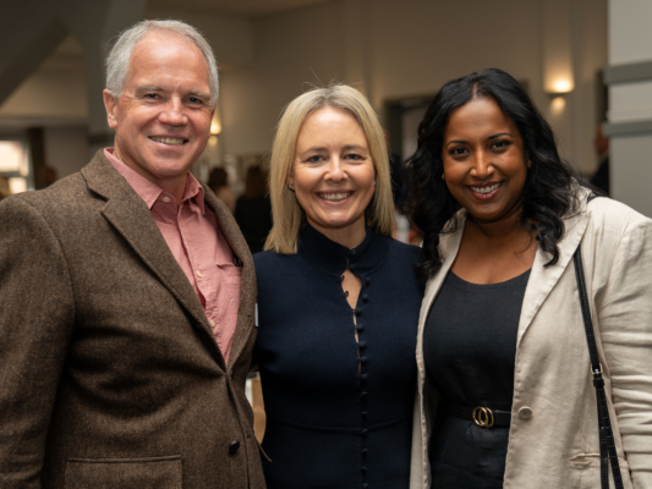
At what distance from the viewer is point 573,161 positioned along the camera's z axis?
8.36 m

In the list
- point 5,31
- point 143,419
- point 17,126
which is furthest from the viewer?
point 17,126

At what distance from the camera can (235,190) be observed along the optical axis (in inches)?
477

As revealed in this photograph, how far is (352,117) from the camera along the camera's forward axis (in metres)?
1.89

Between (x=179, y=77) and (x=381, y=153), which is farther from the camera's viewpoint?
(x=381, y=153)

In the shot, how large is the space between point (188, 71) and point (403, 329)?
900 mm

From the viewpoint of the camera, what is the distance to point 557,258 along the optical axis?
5.27 feet

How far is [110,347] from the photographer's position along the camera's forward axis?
1.32 m

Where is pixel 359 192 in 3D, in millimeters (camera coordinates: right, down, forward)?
(95, -150, 1866)

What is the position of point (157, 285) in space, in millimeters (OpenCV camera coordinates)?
(-358, 87, 1374)

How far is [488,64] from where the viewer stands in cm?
886

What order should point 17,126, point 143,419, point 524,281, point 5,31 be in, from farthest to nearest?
point 17,126 → point 5,31 → point 524,281 → point 143,419

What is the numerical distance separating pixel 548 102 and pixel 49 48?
6.20m

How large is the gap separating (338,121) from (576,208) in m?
0.69

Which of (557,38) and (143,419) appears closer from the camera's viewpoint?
(143,419)

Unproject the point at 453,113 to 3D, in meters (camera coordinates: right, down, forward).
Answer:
(0.35, -0.36, 1.76)

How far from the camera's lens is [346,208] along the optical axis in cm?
186

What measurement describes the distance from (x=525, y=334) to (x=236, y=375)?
706 millimetres

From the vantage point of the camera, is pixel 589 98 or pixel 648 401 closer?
pixel 648 401

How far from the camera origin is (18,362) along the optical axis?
1.24 meters

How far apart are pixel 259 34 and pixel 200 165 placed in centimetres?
269

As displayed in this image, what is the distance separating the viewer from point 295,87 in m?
11.0

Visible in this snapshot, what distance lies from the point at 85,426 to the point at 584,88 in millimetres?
8272
